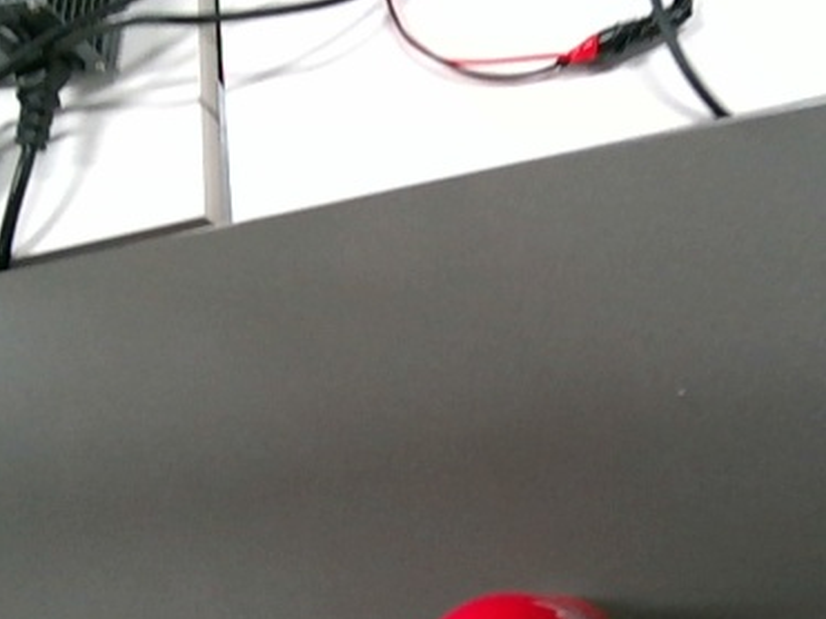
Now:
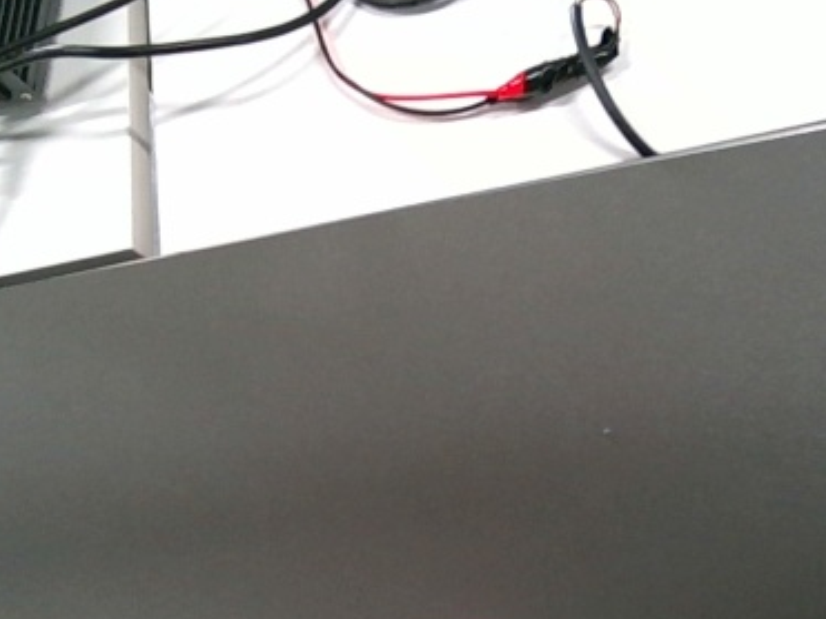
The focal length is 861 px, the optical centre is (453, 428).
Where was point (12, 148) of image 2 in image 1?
[86, 118]
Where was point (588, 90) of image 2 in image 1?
[662, 51]
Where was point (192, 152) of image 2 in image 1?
[263, 119]
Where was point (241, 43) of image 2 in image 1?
[310, 9]
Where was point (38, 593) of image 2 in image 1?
[118, 551]
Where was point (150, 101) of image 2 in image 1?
[219, 69]
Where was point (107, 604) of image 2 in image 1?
[185, 562]
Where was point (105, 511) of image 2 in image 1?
[182, 472]
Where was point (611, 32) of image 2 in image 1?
out of view
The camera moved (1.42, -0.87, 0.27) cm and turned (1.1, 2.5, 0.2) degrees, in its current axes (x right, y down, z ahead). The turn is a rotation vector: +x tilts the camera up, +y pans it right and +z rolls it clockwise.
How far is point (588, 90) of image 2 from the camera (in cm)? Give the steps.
Match in image 1: (662, 51)
Lens distortion: small
Without the rotation = (662, 51) rotated by (-1.1, -2.5, -0.2) degrees = (620, 73)
Disparity in x = 620 - 588 = 32 px
Pixels from centre = 620 - 453 = 167 px
Depth = (focal length * move right - pixels from centre * move ahead) / disparity = (861 * 1.42 - 167 * 0.27) / 32 = (1222.62 - 45.09) / 32 = 1177.53 / 32 = 36.8 cm
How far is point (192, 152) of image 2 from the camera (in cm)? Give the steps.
Match in image 1: (263, 119)
Lens distortion: small
Without the rotation = (263, 119) rotated by (-1.1, -2.5, -0.2) degrees = (224, 135)
Disparity in x = 224 - 192 = 32 px
Pixels from centre = 224 - 453 = -229 px
Depth = (focal length * move right - pixels from centre * move ahead) / disparity = (861 * 1.42 - (-229) * 0.27) / 32 = (1222.62 - (-61.83)) / 32 = 1284.45 / 32 = 40.1 cm
